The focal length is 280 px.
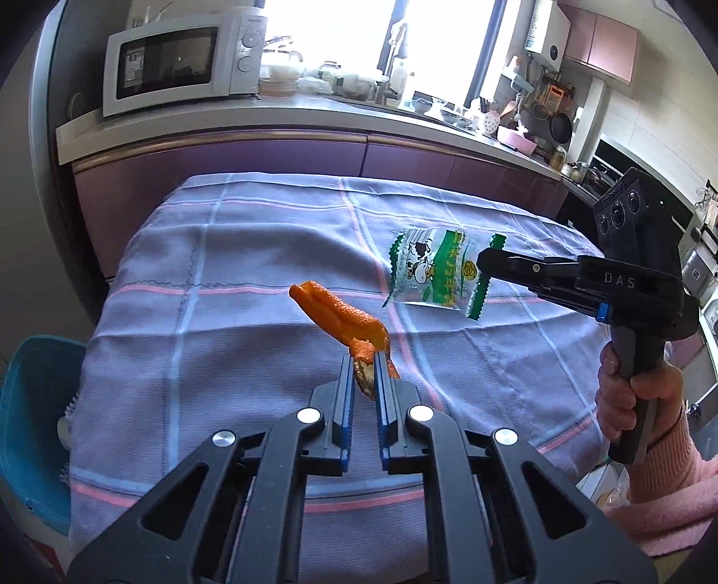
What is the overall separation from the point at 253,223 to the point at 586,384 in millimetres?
384

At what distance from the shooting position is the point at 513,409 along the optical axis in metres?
0.175

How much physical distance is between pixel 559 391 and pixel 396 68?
1284 millimetres

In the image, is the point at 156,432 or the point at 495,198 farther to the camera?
the point at 495,198

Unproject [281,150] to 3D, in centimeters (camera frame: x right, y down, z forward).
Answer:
(-17.7, -30.7, 53.6)

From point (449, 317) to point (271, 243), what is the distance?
17.2 centimetres

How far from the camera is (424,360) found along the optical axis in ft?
0.641

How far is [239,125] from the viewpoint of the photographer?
454mm

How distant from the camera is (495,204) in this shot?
48.1 centimetres

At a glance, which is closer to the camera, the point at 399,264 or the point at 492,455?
the point at 492,455

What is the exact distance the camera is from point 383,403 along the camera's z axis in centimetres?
8.8

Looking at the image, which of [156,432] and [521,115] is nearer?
[156,432]

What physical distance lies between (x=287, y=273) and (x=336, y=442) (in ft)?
0.566

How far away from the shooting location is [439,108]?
3.697ft

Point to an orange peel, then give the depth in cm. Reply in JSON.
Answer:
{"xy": [339, 317], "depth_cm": 14.6}

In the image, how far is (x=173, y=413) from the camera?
11.9 cm

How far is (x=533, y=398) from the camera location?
185 millimetres

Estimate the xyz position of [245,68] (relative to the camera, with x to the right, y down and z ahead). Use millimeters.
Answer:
(-302, -574, 495)
